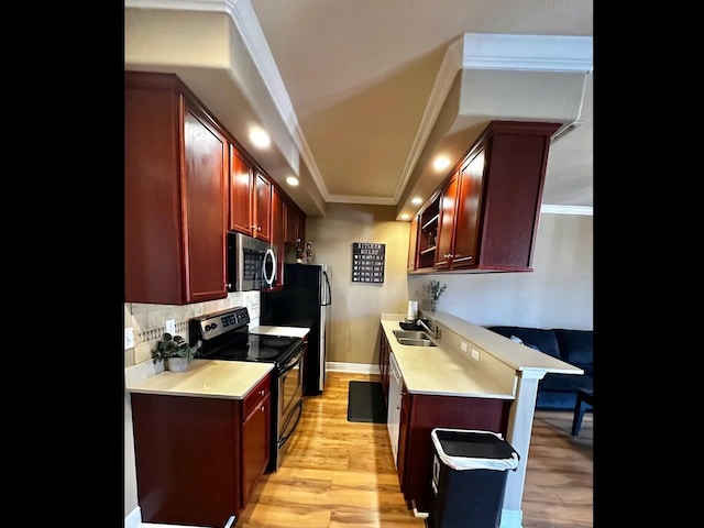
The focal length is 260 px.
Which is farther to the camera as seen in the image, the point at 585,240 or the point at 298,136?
the point at 585,240

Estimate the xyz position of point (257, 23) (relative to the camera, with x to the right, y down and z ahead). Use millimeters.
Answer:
(-408, -1044, 1124)

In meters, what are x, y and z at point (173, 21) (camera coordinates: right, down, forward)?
(-0.70, -0.95, 1.01)

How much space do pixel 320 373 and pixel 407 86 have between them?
290cm

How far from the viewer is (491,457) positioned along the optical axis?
1.36 metres

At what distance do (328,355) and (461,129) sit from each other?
3425 millimetres

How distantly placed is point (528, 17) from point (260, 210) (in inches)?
74.4

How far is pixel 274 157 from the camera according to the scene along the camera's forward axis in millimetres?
1878

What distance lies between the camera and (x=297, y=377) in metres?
2.33

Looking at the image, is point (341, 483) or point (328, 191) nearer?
point (341, 483)

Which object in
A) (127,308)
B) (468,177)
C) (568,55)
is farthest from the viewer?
(468,177)

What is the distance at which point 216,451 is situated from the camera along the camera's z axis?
1.41 metres

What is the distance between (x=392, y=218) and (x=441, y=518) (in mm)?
3255

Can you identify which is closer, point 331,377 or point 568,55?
point 568,55

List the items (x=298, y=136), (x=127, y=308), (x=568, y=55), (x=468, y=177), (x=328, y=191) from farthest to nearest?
(x=328, y=191) > (x=298, y=136) > (x=468, y=177) > (x=127, y=308) > (x=568, y=55)

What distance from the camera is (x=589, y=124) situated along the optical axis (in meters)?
1.81

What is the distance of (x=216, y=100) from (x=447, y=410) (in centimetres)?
212

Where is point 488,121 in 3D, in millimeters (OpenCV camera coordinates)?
(685, -713, 1295)

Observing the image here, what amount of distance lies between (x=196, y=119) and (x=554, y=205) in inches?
172

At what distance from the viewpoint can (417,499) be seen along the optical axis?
164 centimetres

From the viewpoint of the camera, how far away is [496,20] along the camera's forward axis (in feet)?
3.53

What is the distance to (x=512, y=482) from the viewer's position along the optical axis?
5.03ft

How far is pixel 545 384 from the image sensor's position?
300 cm
